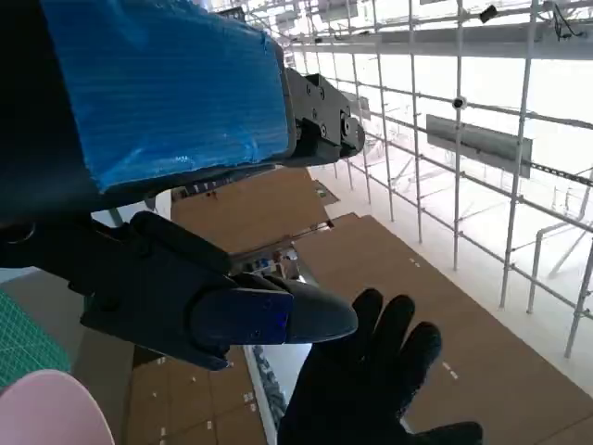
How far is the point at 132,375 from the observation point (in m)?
2.404

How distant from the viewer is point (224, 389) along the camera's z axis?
2.220 metres

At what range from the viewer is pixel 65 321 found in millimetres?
1951

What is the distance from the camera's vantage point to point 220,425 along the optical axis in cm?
203.1

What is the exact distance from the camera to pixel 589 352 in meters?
2.507

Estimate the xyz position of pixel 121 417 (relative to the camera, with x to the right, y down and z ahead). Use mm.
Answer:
(-1032, 1147, 2140)

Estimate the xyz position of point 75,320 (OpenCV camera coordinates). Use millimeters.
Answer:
(-1260, 548, 2065)

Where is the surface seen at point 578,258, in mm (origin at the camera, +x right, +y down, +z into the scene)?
(2261, 266, 2869)

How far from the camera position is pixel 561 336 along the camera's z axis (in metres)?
2.660

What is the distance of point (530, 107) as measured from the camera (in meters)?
2.871

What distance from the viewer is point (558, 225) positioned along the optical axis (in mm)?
2926

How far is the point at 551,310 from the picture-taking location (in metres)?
2.840
